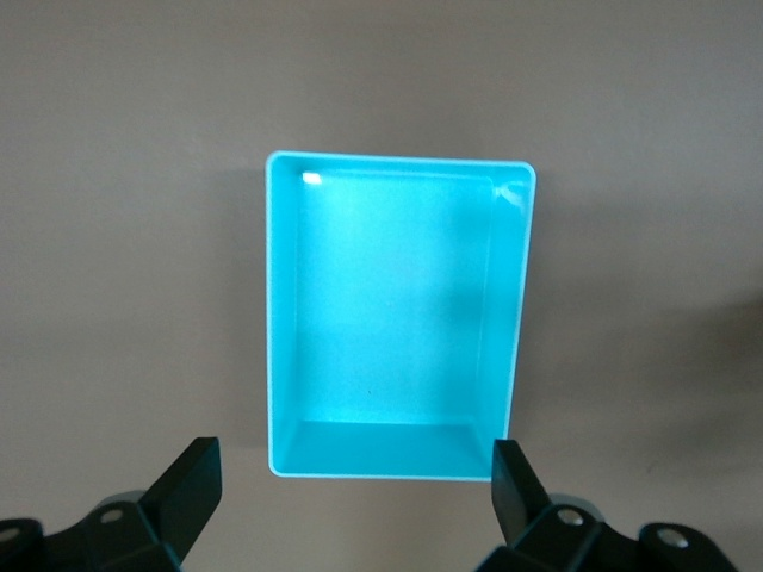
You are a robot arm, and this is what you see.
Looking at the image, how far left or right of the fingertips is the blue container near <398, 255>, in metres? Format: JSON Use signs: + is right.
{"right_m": 0.025}

